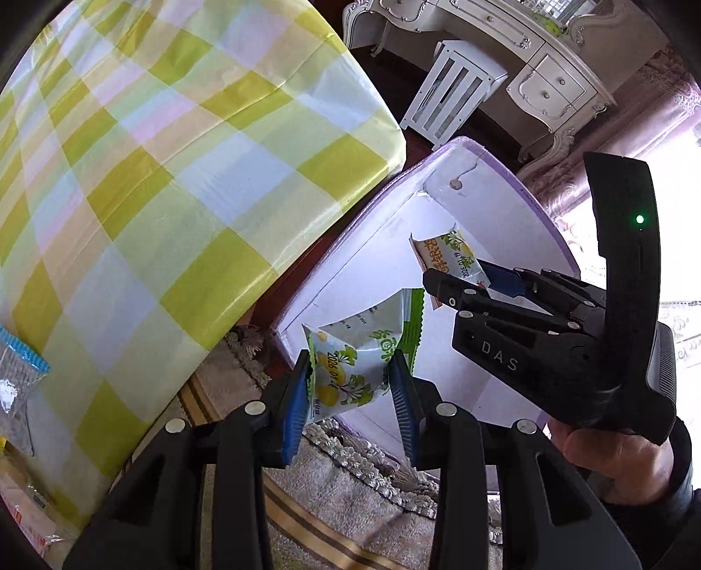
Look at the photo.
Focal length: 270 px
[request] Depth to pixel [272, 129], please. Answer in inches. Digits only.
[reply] 6.4
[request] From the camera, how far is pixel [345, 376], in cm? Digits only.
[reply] 11.0
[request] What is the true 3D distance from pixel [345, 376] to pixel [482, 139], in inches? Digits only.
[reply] 65.8
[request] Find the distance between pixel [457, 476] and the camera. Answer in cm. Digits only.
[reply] 4.8
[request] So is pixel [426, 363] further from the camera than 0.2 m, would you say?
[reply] Yes.
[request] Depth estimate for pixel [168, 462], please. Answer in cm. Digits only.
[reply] 4.8
